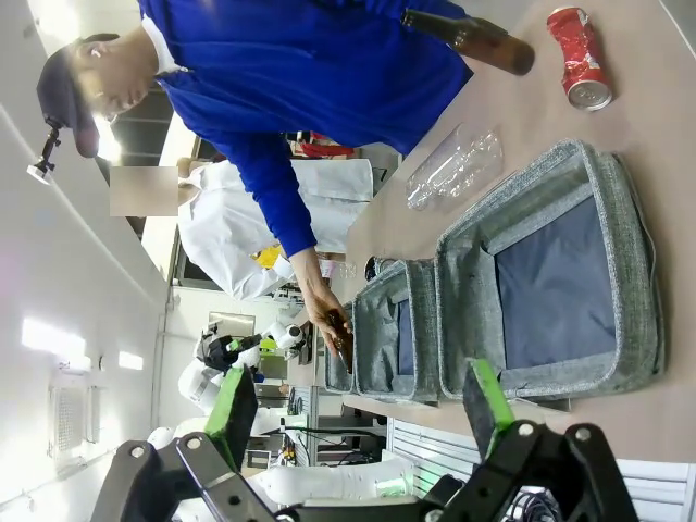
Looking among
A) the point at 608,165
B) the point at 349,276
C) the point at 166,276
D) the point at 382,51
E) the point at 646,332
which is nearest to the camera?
the point at 646,332

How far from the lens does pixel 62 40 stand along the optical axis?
2.780 metres

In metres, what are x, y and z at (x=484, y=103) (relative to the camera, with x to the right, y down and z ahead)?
(0.223, -0.271, 0.580)

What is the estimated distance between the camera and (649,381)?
10.51 inches

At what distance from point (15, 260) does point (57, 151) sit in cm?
81.1

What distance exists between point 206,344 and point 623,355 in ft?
3.710

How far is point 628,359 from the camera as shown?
0.238 m

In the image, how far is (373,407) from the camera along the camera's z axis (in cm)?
95.1

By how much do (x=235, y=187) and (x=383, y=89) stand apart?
77.0cm

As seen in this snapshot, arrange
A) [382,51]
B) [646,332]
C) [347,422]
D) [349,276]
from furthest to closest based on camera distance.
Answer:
[347,422]
[349,276]
[382,51]
[646,332]

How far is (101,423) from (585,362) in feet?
12.437

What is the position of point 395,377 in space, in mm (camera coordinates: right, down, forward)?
(97, 227, 796)

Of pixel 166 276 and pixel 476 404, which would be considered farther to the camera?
pixel 166 276

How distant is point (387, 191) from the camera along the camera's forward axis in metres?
1.011

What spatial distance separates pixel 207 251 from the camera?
4.306 feet

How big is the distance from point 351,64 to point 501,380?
0.555m

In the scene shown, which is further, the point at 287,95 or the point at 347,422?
the point at 347,422

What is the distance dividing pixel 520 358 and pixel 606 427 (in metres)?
0.154

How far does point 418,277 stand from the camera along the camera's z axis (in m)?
0.589

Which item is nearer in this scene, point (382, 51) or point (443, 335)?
point (443, 335)

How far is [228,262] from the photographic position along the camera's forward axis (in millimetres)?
1329

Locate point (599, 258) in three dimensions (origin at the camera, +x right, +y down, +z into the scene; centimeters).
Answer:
(25.3, -1.1, 34.0)

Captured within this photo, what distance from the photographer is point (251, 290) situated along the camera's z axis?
135.8 centimetres
